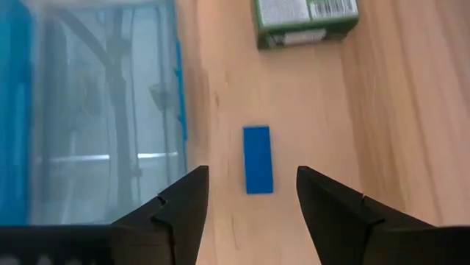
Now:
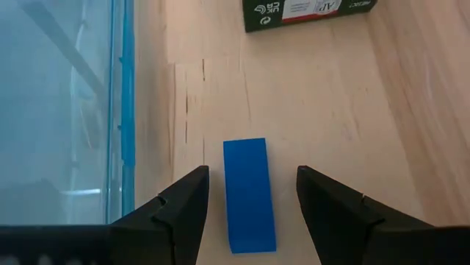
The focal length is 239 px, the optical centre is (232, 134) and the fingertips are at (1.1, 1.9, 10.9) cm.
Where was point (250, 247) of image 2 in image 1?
[259, 190]
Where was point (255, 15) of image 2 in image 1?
[266, 42]
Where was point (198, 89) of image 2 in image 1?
[224, 89]
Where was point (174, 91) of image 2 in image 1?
[208, 91]
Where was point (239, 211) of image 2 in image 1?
[252, 169]
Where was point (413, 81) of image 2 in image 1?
[365, 92]
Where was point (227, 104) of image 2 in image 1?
[243, 100]
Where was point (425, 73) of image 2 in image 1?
[372, 88]
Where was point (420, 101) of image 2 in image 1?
[367, 107]
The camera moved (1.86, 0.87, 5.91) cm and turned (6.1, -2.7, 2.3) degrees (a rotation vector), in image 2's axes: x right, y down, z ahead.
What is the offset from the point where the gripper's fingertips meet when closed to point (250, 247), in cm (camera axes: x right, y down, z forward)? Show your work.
Match in image 1: (259, 190)
Lens distortion: small
With the camera's turn undone = (259, 190) rotated by (-6.1, 2.7, -2.3) degrees = (274, 217)
Parallax in y = 217 - 247 = -30 px
Pixels from centre = 217 - 134 = 83 px
Depth = (focal length * move down - pixels from centre * move ahead) / parallax = (239 * 0.87 - 83 * 5.91) / (-30) = (207.93 - 490.53) / (-30) = -282.6 / (-30) = 9.4 cm
Right of the camera = (x - centre x) * depth / focal length = (250 - 232) * 9.4 / 239 = 0.7 cm
Down from the camera = (y - centre y) * depth / focal length = (247 - 134) * 9.4 / 239 = 4.4 cm
Offset = (right, down, depth) - fingertips = (0.7, 4.4, 9.4) - (1.1, 1.9, 10.9) = (-0.4, 2.5, -1.5) cm
Between the fingers? no
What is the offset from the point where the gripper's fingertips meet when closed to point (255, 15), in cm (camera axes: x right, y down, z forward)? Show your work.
Match in image 1: (266, 42)
Lens distortion: small
With the camera's turn undone = (266, 42) rotated by (-6.1, 2.7, -2.3) degrees = (273, 68)
Parallax in y = 68 - 15 = 53 px
Pixels from centre = 68 - 134 = -66 px
Depth = (focal length * move down - pixels from centre * move ahead) / parallax = (239 * 0.87 - (-66) * 5.91) / 53 = (207.93 - (-390.06)) / 53 = 597.99 / 53 = 11.3 cm
Right of the camera = (x - centre x) * depth / focal length = (255 - 232) * 11.3 / 239 = 1.1 cm
Down from the camera = (y - centre y) * depth / focal length = (15 - 134) * 11.3 / 239 = -5.6 cm
Offset = (right, down, depth) - fingertips = (1.1, -5.6, 11.3) - (1.1, 1.9, 10.9) = (0.0, -7.5, 0.4) cm
Between the fingers? no
